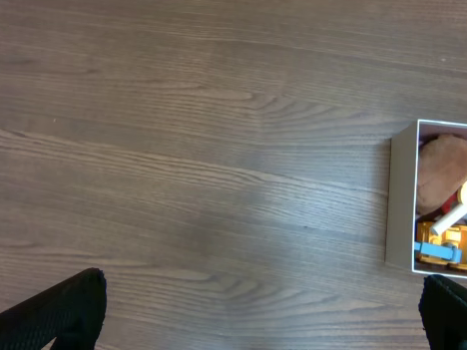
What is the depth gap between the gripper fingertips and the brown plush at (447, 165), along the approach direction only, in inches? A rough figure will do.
12
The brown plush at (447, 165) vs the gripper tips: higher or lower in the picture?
higher
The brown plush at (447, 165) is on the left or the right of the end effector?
right
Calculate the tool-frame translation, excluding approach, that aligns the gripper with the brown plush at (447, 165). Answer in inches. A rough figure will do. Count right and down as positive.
9, 4
